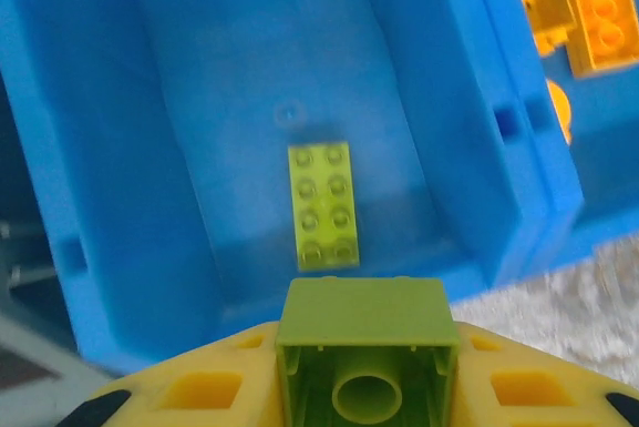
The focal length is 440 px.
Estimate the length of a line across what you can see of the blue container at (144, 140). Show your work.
Physical span ~ 16.4 cm
Edges: (24, 154), (534, 41)
Span in pixels = sqrt((534 - 24)**2 + (154 - 41)**2) = 522 px
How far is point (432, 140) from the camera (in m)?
0.209
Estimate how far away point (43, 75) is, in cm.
14.1
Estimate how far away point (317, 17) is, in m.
0.247
